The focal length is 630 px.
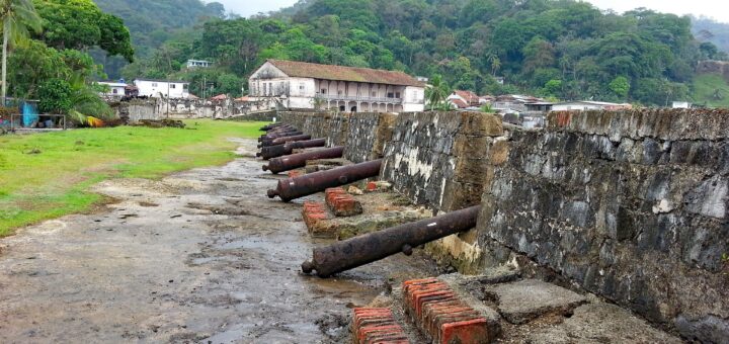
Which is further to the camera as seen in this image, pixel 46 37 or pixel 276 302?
pixel 46 37

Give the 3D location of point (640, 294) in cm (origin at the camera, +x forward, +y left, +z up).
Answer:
(332, -146, -65)

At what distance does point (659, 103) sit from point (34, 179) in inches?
2841

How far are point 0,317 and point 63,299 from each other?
1.66 feet

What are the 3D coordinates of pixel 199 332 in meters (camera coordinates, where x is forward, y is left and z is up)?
(4.16, 1.10, -1.07)

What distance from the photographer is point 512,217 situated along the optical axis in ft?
16.2

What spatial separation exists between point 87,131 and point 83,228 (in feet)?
66.3

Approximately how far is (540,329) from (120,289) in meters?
3.38

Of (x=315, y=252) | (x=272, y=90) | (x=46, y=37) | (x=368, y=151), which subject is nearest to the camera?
(x=315, y=252)

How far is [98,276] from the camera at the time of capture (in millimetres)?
5410

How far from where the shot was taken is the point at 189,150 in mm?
20219

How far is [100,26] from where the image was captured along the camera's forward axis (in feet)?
138

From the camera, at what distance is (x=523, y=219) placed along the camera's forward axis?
15.6 ft

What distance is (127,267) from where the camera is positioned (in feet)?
18.9

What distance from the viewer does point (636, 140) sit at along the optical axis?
11.6 ft

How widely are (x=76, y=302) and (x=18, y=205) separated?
4.60 metres

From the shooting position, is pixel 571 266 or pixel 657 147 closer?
pixel 657 147

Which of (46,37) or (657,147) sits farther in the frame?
(46,37)

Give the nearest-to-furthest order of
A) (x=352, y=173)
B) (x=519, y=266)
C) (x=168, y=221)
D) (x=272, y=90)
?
(x=519, y=266), (x=168, y=221), (x=352, y=173), (x=272, y=90)

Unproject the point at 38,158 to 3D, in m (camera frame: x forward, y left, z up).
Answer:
(14.40, 7.50, 0.31)

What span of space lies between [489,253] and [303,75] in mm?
57409

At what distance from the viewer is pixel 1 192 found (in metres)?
9.37

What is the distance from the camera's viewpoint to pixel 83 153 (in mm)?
16531
